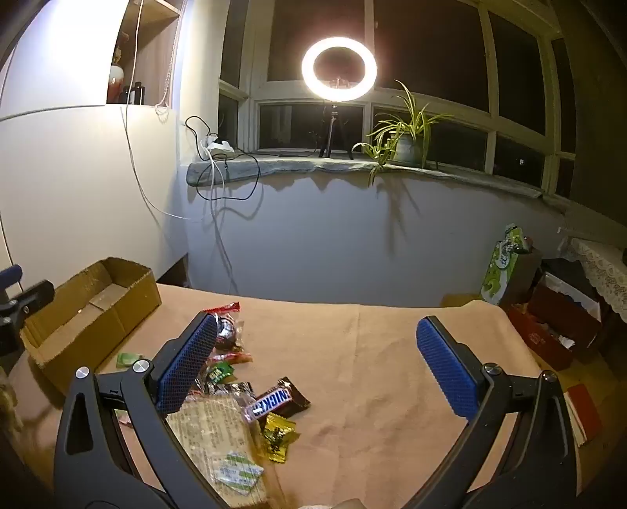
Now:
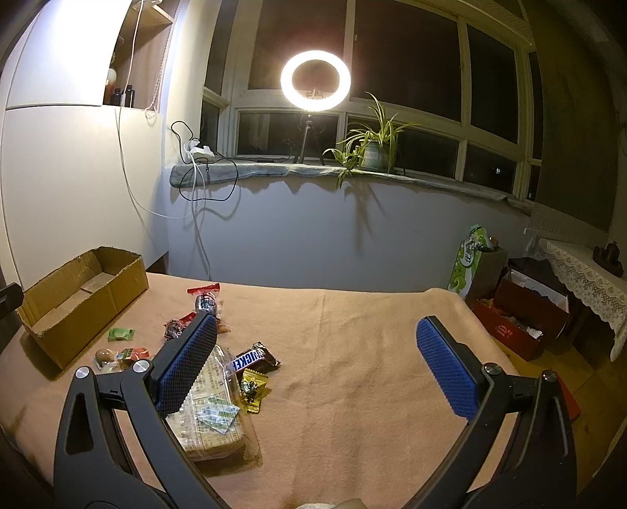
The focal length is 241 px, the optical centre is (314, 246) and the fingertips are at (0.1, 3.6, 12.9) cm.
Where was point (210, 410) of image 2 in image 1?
[229, 469]
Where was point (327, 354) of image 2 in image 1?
[363, 391]
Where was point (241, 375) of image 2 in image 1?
[265, 421]
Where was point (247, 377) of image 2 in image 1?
[272, 423]
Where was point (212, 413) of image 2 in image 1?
[232, 472]
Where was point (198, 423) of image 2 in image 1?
[215, 481]
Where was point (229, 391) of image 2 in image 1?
[250, 442]
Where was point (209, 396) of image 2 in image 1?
[227, 453]
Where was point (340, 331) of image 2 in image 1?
[377, 360]
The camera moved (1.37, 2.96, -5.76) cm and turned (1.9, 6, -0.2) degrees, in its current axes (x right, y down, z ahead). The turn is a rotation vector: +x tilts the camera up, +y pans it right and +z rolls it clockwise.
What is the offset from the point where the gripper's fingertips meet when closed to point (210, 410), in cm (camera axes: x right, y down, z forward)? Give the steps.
Same point in image 1: (229, 469)
Lens distortion: too large to triangulate
Estimated depth ≈ 15.5 cm
Right of the camera ≈ -8.9 cm
Down from the camera ≈ 13.9 cm
From the fingertips = (right, down, depth) − fingertips = (-8.9, 13.9, 15.5) − (0.1, 3.6, 12.9) = (-9.0, 10.3, 2.6) cm
Between the fingers? no
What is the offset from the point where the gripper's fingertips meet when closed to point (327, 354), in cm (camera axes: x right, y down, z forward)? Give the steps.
Same point in image 1: (363, 391)
Lens distortion: too large to triangulate
Estimated depth ≈ 28.1 cm
Right of the camera ≈ 1.5 cm
Down from the camera ≈ 13.6 cm
From the fingertips = (right, down, depth) − fingertips = (1.5, 13.6, 28.1) − (0.1, 3.6, 12.9) = (1.4, 10.0, 15.2) cm
Between the fingers? no
